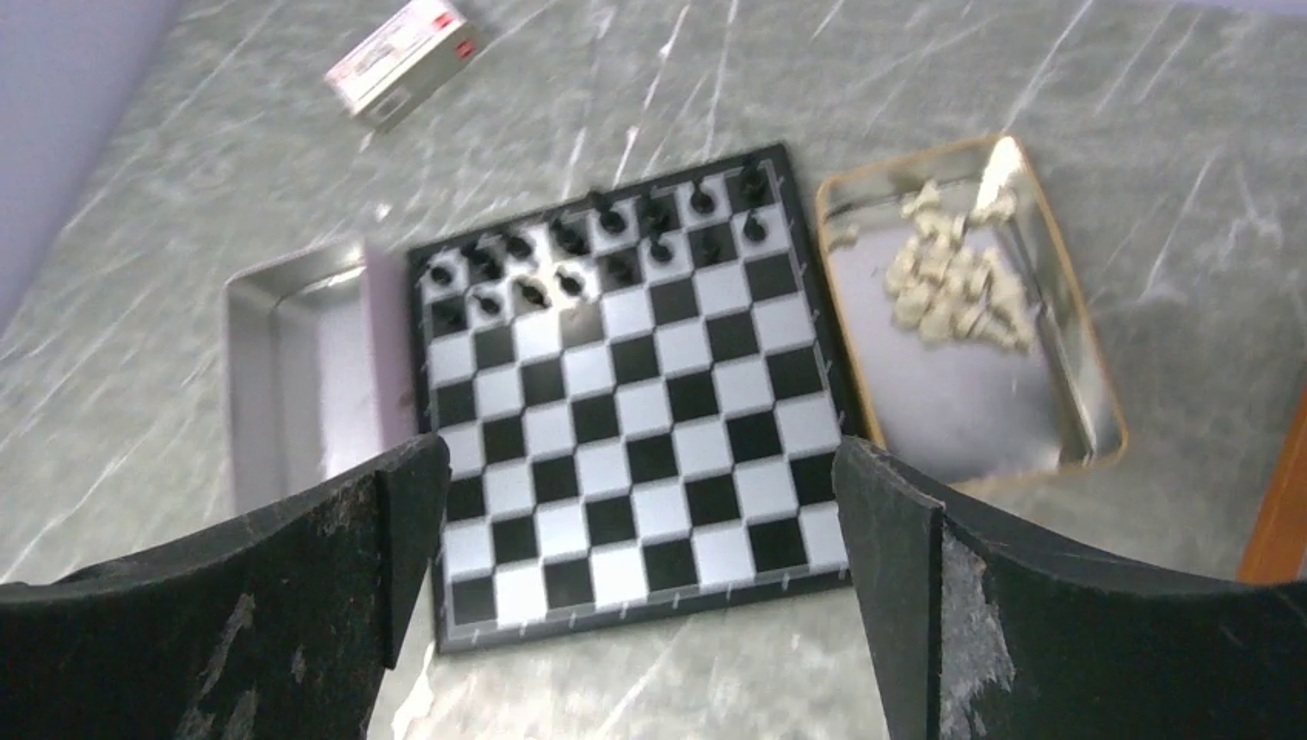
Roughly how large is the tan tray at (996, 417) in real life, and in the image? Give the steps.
Physical span ~ 20.1 cm
Edge pixels: (926, 152), (1010, 485)
Span in the image = sqrt((1010 - 926)**2 + (485 - 152)**2) = 343 px
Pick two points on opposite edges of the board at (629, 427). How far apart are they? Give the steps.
Physical span ~ 27.9 cm
Edge pixels: (588, 196), (664, 615)
Span in the image = sqrt((664 - 588)**2 + (615 - 196)**2) = 426 px
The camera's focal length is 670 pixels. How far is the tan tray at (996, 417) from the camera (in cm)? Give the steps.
Depth = focal length * physical span / span in the image = 670 * 20.1 / 343 = 39.3 cm
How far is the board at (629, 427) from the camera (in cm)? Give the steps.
Depth = focal length * physical span / span in the image = 670 * 27.9 / 426 = 43.9 cm
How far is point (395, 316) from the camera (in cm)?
47.6
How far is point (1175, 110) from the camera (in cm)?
40.7
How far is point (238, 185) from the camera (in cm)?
56.8
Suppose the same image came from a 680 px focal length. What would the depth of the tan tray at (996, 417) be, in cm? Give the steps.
Depth = focal length * physical span / span in the image = 680 * 20.1 / 343 = 39.8 cm
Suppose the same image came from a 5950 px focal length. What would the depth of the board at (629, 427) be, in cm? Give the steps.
Depth = focal length * physical span / span in the image = 5950 * 27.9 / 426 = 389.7 cm
